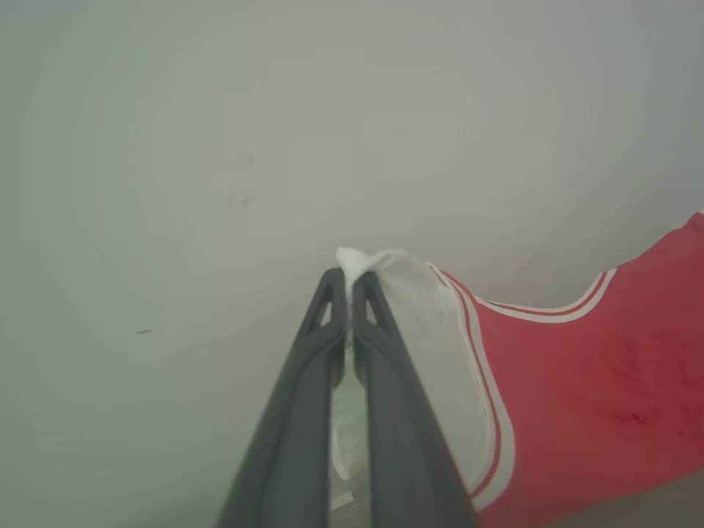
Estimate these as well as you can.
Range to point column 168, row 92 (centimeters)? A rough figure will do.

27 centimeters

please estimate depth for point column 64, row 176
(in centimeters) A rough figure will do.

27 centimeters

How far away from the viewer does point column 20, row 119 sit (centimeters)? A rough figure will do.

25 centimeters

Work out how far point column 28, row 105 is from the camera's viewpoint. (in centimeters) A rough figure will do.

25 centimeters

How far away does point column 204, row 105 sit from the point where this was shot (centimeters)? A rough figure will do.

28 centimeters

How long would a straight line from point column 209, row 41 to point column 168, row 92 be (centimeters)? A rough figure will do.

5 centimeters

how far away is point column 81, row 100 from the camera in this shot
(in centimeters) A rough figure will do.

25 centimeters

